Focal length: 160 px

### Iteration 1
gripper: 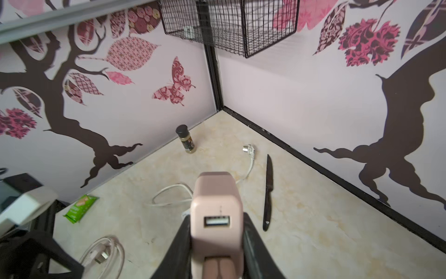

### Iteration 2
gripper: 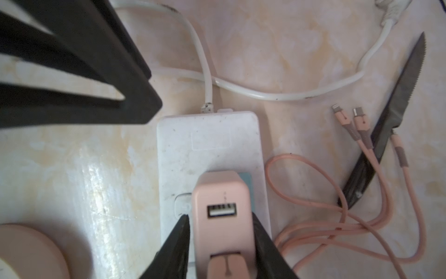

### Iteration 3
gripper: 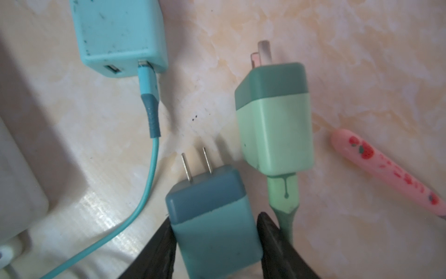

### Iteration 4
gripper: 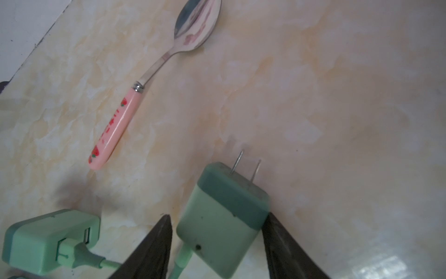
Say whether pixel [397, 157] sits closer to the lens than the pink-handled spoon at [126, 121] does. yes
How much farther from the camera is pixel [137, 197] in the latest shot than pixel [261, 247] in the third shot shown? 5.4 cm
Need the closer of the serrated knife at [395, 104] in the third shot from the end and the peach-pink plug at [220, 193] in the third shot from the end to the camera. the peach-pink plug
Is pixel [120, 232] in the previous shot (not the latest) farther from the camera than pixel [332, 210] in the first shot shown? no
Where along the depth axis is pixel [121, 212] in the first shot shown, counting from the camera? 47.4 cm
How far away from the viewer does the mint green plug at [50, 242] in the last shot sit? 11.1 cm
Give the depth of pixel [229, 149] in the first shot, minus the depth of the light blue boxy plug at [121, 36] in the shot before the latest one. 49.4 cm
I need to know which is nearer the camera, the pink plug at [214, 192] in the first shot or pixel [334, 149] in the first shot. the pink plug at [214, 192] in the first shot
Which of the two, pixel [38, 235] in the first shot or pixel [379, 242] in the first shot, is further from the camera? pixel [379, 242] in the first shot
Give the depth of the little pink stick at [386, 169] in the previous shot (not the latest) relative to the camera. 10.1 cm
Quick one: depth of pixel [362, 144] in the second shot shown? 15.3 cm
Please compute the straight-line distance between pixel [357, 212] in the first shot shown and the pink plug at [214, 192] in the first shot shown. 45.9 cm
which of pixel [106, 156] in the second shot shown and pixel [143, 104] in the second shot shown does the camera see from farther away pixel [106, 156] in the second shot shown
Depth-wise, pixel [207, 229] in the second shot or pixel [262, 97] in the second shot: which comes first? pixel [207, 229] in the second shot
